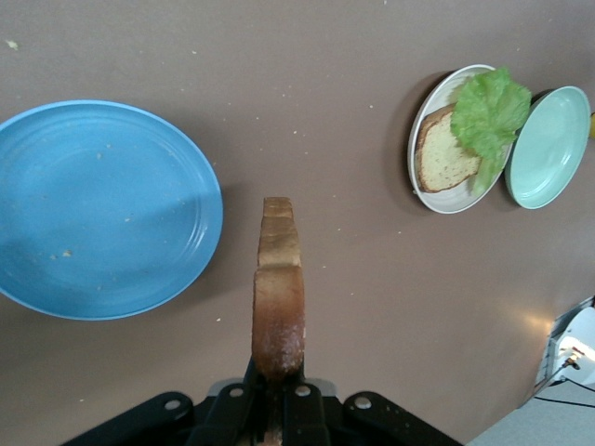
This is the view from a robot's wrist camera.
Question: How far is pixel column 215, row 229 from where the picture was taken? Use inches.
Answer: Its depth is about 14.2 in.

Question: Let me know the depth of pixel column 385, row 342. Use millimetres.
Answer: It's about 593 mm away.

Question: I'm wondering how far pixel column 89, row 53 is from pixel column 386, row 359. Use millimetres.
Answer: Around 579 mm.

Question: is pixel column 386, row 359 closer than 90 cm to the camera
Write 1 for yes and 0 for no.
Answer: 1

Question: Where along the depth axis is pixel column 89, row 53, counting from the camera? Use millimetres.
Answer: The camera is 285 mm from pixel column 89, row 53.

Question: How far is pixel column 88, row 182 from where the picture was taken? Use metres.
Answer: It's 0.309 m away.

